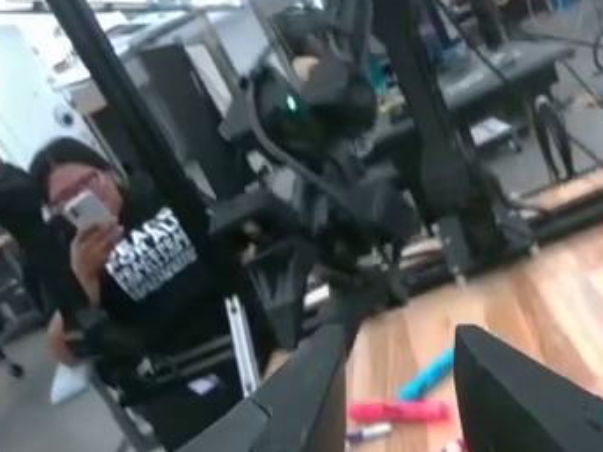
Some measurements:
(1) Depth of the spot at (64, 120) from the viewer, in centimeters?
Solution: approximately 395.7 centimetres
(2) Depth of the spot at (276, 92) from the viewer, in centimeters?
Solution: approximately 46.6 centimetres
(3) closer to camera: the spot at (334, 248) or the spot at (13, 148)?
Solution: the spot at (334, 248)
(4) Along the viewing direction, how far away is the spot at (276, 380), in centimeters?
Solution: approximately 8.1 centimetres
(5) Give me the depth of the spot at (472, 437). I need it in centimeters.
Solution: approximately 9.2 centimetres
